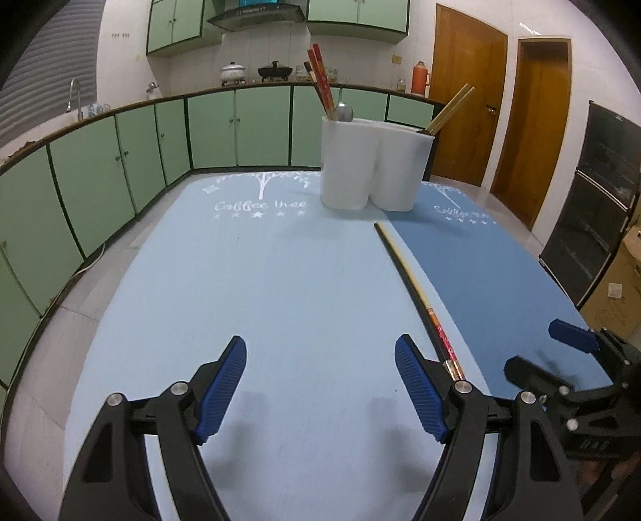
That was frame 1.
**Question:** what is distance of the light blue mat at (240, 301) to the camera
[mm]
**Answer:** Close to 198 millimetres.

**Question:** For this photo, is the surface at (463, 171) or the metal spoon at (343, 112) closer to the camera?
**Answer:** The closer one is the metal spoon at (343, 112).

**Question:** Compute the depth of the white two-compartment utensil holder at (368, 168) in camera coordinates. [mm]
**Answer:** 298 millimetres, roughly.

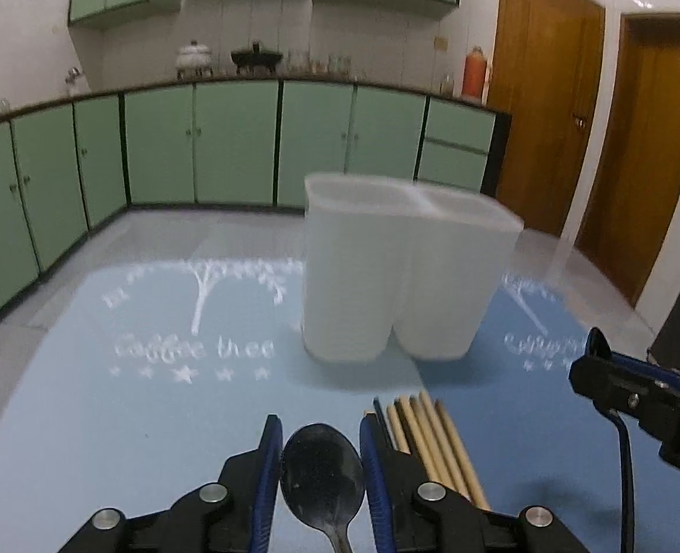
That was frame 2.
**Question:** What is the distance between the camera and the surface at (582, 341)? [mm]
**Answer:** Roughly 337 millimetres from the viewpoint.

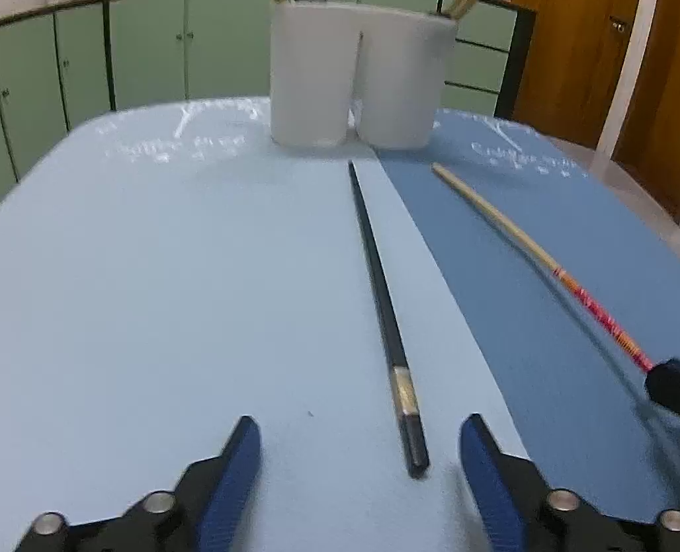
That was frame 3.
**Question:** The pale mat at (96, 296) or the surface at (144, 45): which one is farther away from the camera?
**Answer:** The surface at (144, 45) sits farther back.

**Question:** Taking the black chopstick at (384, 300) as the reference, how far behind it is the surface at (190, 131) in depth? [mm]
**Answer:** by 170 millimetres

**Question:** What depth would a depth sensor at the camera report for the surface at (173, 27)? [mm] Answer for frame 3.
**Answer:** 1620 millimetres.

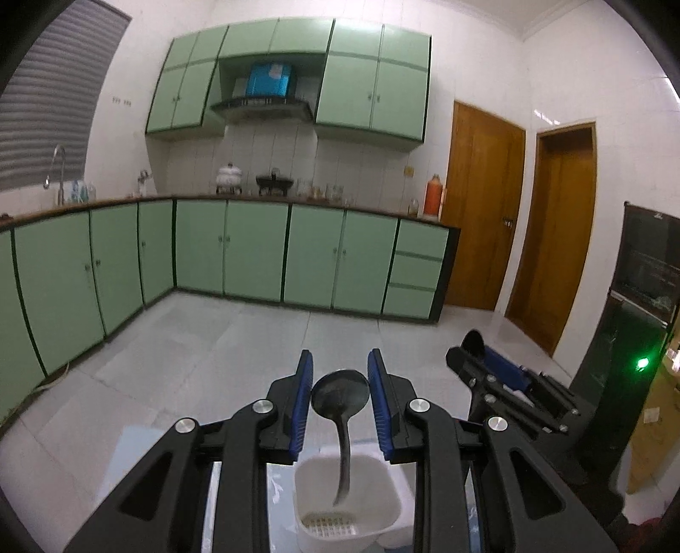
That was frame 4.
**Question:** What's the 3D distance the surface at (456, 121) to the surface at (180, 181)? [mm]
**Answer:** About 2674 millimetres, straight-line.

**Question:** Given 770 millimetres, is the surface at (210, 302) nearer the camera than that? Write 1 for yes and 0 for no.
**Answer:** 0

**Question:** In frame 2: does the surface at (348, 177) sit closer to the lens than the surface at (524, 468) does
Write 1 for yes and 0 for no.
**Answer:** 0

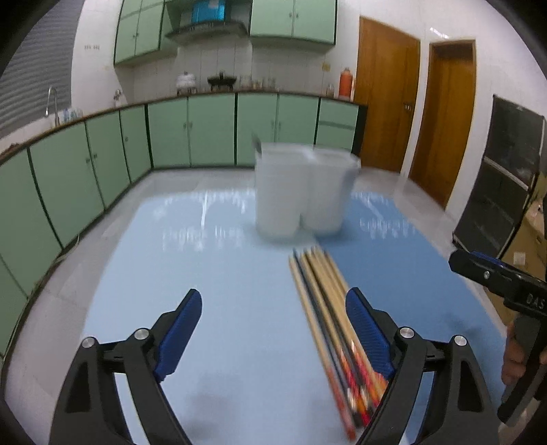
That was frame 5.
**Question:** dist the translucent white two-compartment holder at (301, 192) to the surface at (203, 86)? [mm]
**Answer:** They're about 2385 millimetres apart.

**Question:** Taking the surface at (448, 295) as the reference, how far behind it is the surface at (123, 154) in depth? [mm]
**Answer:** Just about 1131 millimetres.

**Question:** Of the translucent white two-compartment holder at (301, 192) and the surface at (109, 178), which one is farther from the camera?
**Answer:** The surface at (109, 178) is the farther one.

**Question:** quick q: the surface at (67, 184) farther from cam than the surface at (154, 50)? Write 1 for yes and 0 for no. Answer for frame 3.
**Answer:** 0

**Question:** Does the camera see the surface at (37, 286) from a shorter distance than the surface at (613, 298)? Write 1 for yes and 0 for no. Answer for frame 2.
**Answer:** 1

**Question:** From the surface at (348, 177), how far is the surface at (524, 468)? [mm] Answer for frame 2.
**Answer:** Around 246 millimetres.

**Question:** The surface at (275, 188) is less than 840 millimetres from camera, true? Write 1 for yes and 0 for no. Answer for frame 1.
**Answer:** 1

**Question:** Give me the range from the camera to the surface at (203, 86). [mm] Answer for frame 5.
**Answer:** The depth is 1848 millimetres.

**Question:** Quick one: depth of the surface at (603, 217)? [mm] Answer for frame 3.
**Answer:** The camera is 292 millimetres from the surface at (603, 217).

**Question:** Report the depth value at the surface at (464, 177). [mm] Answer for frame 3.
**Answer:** 308 millimetres or so.

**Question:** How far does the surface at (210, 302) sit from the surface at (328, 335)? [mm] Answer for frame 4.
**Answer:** The distance is about 923 millimetres.

